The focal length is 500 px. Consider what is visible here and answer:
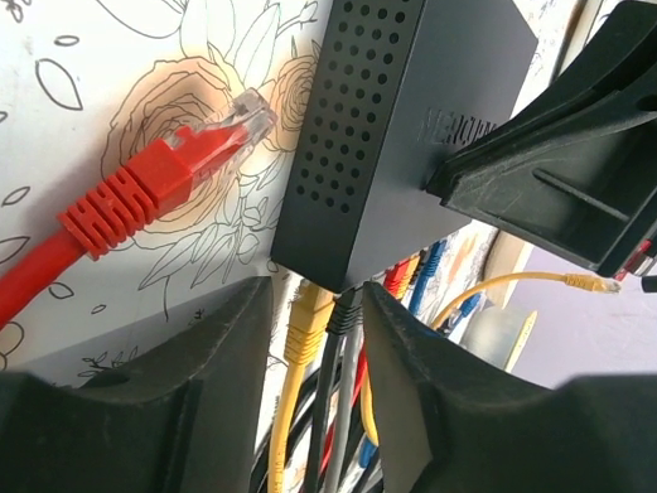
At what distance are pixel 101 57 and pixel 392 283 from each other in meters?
0.16

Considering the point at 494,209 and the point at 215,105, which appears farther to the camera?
the point at 494,209

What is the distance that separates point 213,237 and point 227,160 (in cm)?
3.3

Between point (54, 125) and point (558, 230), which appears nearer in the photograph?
point (54, 125)

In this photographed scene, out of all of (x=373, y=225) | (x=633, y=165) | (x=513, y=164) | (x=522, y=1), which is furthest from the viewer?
(x=522, y=1)

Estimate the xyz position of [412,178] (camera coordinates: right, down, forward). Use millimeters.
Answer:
(27, -22, 157)

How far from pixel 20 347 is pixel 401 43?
0.10 m

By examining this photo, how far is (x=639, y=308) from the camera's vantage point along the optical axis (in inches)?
28.88

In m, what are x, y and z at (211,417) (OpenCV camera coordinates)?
(-0.016, 0.024, 0.068)

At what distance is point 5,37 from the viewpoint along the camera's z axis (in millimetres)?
66

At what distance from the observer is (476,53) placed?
16.8 cm

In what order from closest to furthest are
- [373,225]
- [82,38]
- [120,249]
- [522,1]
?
[82,38] → [120,249] → [373,225] → [522,1]

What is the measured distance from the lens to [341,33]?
0.395 ft

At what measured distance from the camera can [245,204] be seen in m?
0.13

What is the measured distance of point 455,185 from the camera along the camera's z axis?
0.17 meters

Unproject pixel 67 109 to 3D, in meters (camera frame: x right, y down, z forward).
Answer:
(-0.042, -0.022, 0.078)

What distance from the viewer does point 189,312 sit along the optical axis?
0.415 feet

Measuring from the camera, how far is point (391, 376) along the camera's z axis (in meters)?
0.08

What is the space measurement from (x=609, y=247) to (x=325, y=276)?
12.5 cm

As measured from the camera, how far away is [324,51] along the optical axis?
0.407 feet

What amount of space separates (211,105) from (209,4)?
0.02 m

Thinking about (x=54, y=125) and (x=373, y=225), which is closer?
(x=54, y=125)

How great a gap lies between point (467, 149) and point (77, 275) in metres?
0.14
